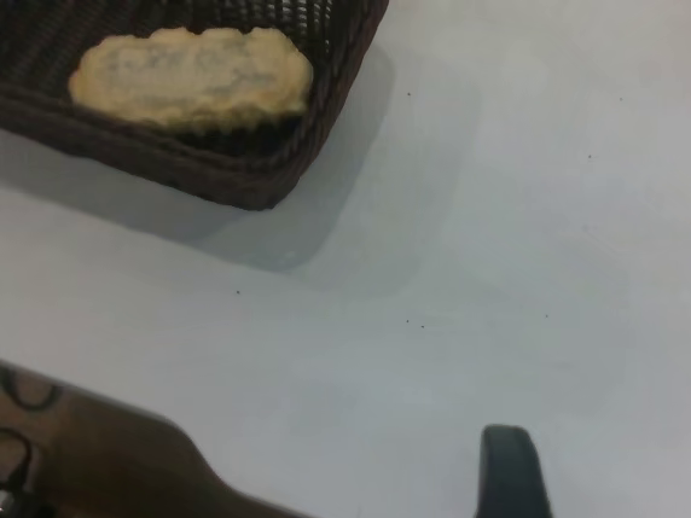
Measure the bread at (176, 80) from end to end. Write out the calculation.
Physical span ≈ 14.9 cm
Edges: (70, 80), (311, 80)
Span in pixels = 311 − 70 = 241 px
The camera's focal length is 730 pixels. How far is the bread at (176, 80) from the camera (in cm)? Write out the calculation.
Depth = focal length × physical span / span in pixels = 730 × 14.9 / 241 = 45.1 cm
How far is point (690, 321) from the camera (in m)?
0.470
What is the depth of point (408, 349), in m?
0.453
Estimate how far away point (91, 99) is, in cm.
45.7
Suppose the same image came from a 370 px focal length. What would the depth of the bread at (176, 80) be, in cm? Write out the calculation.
Depth = focal length × physical span / span in pixels = 370 × 14.9 / 241 = 22.9 cm
